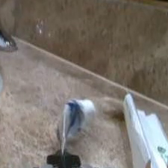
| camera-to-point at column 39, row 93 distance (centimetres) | 43 |
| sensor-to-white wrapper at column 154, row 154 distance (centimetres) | 29 |
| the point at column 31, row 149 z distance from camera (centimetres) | 30 |
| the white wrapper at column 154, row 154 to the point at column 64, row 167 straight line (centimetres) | 15 |
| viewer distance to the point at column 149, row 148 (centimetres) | 29 |
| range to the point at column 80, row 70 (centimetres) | 53 |
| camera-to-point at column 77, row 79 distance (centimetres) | 49 |
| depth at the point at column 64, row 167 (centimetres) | 17 |
